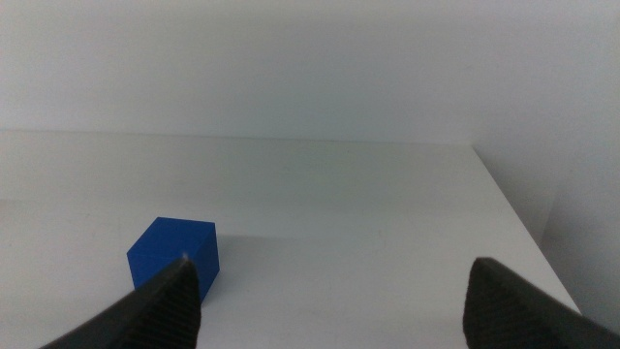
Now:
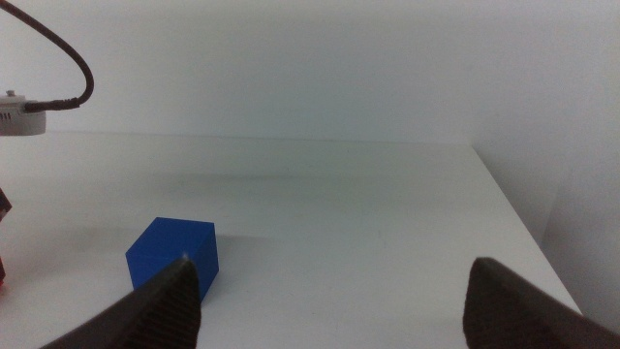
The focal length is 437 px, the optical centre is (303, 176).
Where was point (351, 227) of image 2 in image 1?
[351, 227]
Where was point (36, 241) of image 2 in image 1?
[36, 241]
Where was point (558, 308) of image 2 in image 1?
on the gripper
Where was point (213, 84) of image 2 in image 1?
[213, 84]
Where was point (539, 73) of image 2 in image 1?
[538, 74]
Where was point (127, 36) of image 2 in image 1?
[127, 36]
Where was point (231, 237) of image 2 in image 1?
[231, 237]
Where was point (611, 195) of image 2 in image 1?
[610, 196]
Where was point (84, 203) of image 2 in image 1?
[85, 202]
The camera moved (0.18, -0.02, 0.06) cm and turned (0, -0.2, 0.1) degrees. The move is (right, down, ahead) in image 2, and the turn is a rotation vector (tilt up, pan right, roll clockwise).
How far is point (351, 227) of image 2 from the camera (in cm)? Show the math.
Match in image 1: (351, 227)
Lens distortion: small
Without the rotation = (351, 227) rotated by (0, 0.2, -0.1) degrees = (353, 227)
Shift in x = 353 - 351 = 2 px, too small to triangulate
Depth ≈ 45.3 cm
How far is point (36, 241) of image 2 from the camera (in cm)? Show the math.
Match in image 1: (36, 241)
Lens distortion: small
Without the rotation = (36, 241) rotated by (0, 0.2, -0.1) degrees = (38, 241)
Shift in x = 38 - 36 = 2 px, too small to triangulate
Depth ≈ 41.7 cm
